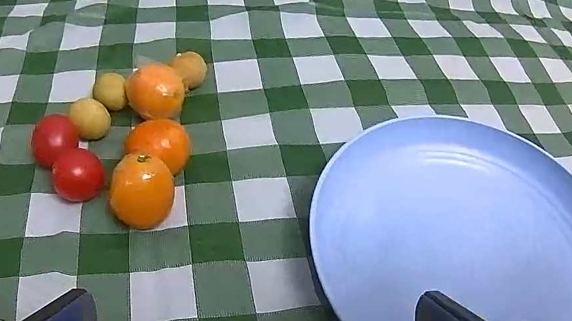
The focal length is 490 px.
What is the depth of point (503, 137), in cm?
30.3
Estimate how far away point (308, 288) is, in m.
0.25
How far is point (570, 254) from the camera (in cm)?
26.5
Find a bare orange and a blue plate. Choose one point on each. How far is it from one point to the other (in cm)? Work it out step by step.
Bare orange: pixel (153, 88), depth: about 31.0 cm
Blue plate: pixel (457, 207), depth: about 28.7 cm
Gap across the image: about 20.6 cm
Depth gap = 31.0 - 28.7 = 2.3 cm
Distance = sqrt(gap across the image^2 + depth gap^2) = sqrt(20.6^2 + 2.3^2) = 20.7 cm
